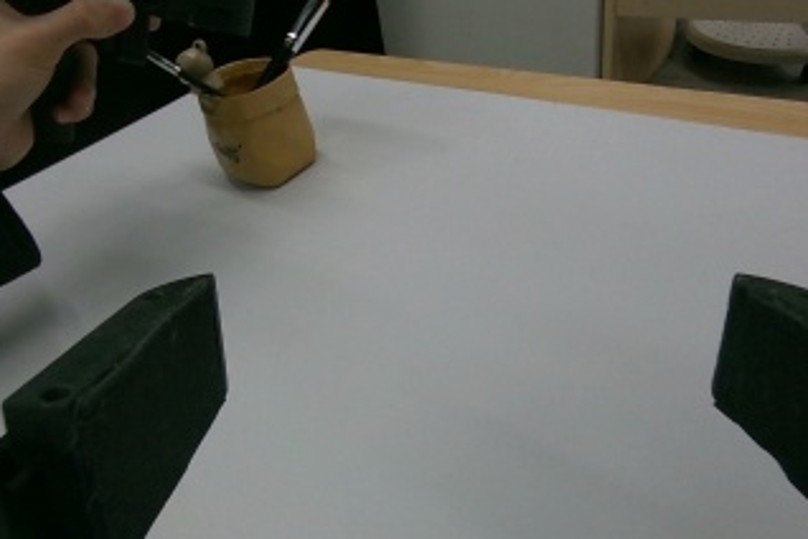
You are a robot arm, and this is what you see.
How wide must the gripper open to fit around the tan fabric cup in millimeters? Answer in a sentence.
I'd put it at 75mm.
